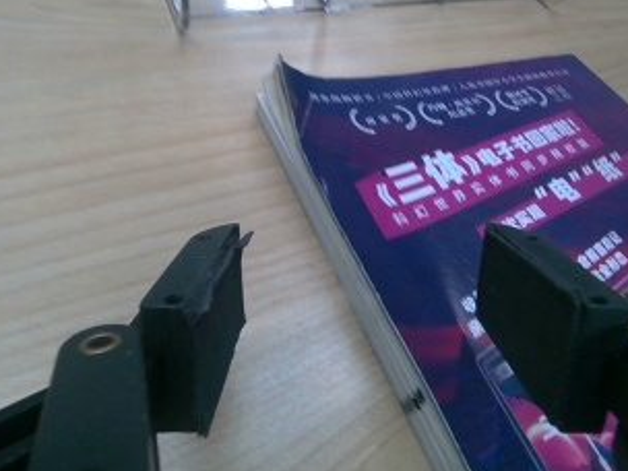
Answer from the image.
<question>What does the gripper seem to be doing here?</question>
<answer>It seems to be reaching to grasp the magazine by its edge.</answer>
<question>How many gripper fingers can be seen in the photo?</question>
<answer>Two gripper fingers can be seen.</answer>
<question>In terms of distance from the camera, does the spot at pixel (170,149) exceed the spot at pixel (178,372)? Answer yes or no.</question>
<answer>yes</answer>
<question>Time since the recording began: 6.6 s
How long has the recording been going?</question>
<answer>The recording has been going for 6.6 seconds.</answer>
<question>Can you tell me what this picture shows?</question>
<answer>A black two-fingered gripper is held over a light wooden surface, next to a dark blue and purple magazine with Chinese text on its cover.</answer>
